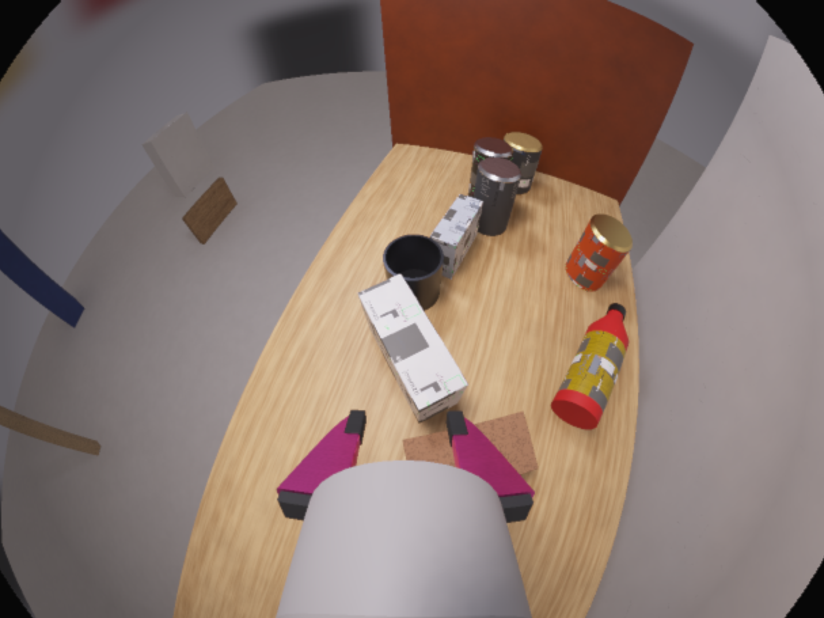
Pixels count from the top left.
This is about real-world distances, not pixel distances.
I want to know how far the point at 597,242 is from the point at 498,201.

About 15.6 centimeters.

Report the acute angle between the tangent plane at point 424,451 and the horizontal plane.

About 0 degrees.

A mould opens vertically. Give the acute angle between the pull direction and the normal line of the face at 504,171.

About 1 degree.

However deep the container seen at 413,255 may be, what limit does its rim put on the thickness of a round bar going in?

About 6.9 centimeters.

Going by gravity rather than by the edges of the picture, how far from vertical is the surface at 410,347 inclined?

About 90 degrees.

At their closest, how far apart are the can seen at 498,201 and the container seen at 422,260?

About 11.9 centimeters.

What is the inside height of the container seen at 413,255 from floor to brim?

About 7.1 centimeters.

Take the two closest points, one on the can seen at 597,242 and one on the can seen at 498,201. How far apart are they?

About 11.7 centimeters.

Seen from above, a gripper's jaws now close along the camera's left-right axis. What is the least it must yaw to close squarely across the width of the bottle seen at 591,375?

About 41 degrees.

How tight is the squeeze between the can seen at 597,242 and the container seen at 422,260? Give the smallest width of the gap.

About 21.3 centimeters.

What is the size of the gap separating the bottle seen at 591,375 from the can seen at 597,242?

About 4.1 centimeters.

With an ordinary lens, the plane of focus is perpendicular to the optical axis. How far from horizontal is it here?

About 30 degrees.

